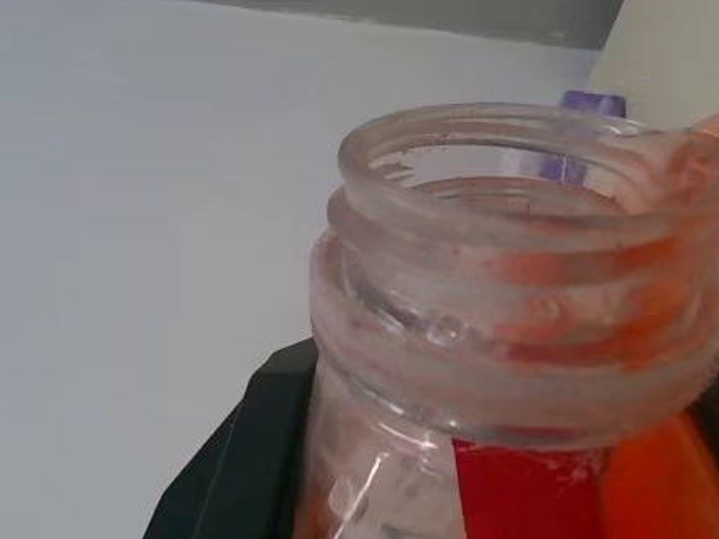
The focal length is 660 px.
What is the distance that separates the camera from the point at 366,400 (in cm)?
6.8

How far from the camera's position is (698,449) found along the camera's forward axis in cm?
6.4

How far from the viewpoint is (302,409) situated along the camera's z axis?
0.235ft

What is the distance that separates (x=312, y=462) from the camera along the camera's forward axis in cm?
6.8

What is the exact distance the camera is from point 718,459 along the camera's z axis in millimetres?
64

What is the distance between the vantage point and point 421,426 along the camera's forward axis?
2.59 inches

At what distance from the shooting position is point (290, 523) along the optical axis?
0.064m
